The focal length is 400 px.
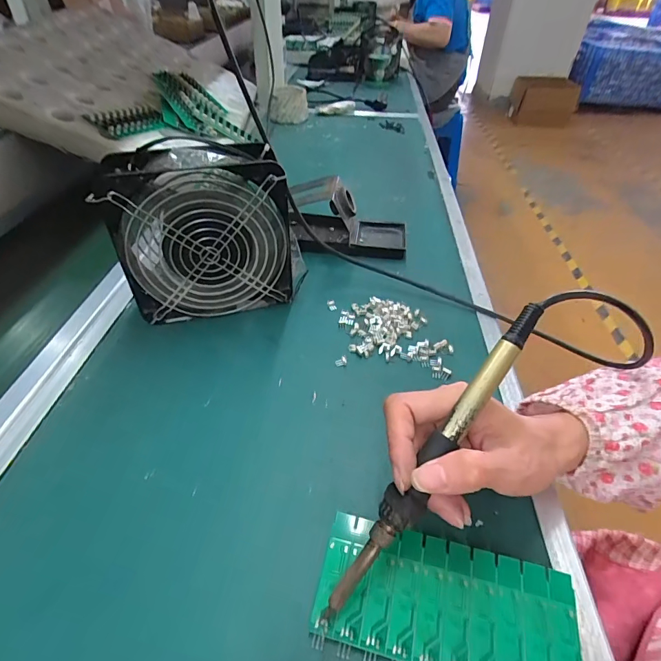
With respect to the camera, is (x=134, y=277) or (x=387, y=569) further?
(x=134, y=277)

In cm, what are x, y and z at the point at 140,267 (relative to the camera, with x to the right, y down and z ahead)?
(-16.8, -5.6, 35.2)

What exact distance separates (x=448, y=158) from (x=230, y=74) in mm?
1603

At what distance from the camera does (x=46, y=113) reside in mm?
540

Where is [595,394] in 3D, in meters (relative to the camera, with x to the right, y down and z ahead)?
(0.187, 0.045, 0.282)

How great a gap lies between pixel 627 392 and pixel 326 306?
0.267 m

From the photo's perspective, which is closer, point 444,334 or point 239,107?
point 444,334

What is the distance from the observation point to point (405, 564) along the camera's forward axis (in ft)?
0.763

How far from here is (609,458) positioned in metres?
0.254

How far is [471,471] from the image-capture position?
19.2 cm

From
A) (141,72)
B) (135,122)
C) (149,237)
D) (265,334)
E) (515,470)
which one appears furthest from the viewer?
(141,72)

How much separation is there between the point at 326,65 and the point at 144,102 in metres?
0.808

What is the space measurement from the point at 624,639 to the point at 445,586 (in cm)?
23.8

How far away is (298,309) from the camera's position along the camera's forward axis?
0.420 meters

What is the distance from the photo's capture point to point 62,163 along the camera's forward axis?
0.553 meters

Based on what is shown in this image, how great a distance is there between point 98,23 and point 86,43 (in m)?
0.122

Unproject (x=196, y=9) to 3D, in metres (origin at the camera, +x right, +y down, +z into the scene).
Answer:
(-0.653, -1.564, 1.948)

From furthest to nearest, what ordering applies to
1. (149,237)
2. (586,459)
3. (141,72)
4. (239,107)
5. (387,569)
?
(239,107) > (141,72) > (149,237) > (586,459) > (387,569)

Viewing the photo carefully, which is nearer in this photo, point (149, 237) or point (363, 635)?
point (363, 635)

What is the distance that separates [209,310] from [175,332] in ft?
0.128

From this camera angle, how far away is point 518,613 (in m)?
0.217

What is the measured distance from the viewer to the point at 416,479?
20.2 cm

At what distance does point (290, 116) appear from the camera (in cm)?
91.3
